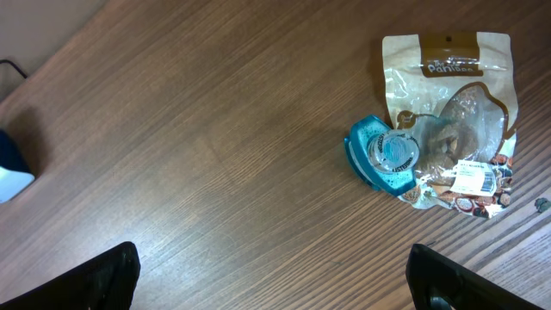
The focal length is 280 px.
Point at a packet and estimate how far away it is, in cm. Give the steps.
Location: (452, 103)
Opposite edges: (447, 34), (458, 210)
Apparent span = sqrt((458 - 447)^2 + (210 - 34)^2) = 176 px
Real span: about 21.6 cm
Distance = focal length * real span / apparent span = 280 * 21.6 / 176 = 34.4 cm
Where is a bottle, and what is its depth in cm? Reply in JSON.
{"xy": [381, 147], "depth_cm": 20.4}
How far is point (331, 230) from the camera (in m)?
0.37
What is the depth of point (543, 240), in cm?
32.8
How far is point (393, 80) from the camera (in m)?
0.35
